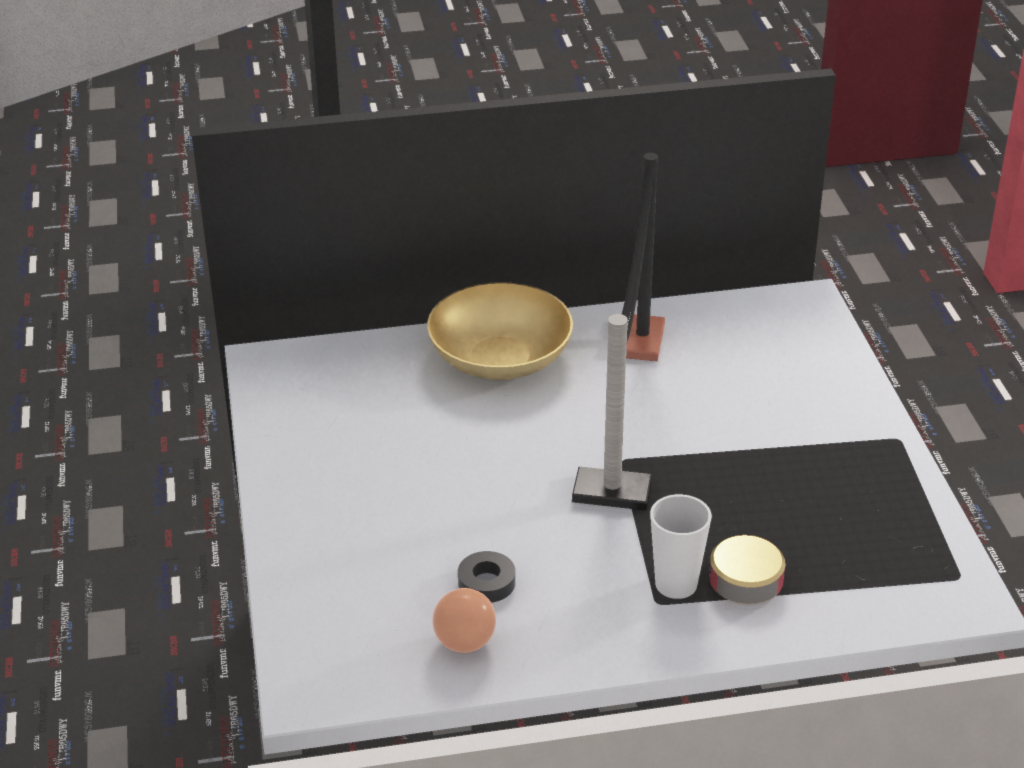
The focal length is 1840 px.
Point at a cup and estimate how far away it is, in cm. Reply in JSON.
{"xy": [678, 543], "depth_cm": 202.7}
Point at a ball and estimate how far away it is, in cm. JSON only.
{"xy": [464, 620], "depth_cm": 198.2}
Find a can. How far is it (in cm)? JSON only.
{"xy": [747, 569], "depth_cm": 207.7}
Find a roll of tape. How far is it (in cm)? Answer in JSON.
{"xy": [490, 566], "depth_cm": 212.0}
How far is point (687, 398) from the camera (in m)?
2.385
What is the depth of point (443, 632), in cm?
199.1
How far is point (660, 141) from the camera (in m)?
2.530
